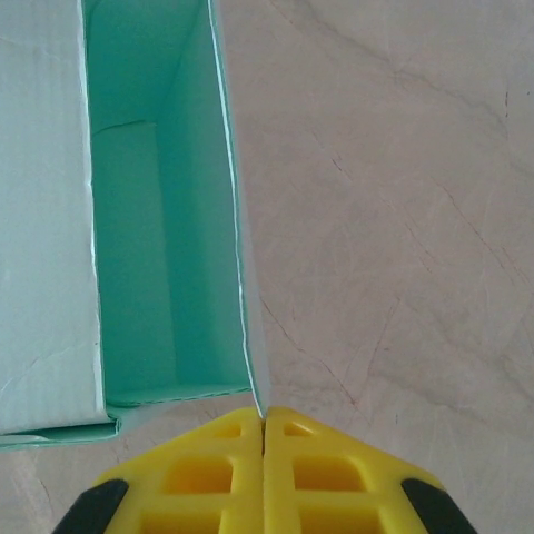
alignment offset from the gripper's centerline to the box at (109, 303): left by 7.2 cm / down by 3.4 cm
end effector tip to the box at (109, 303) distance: 13.7 cm
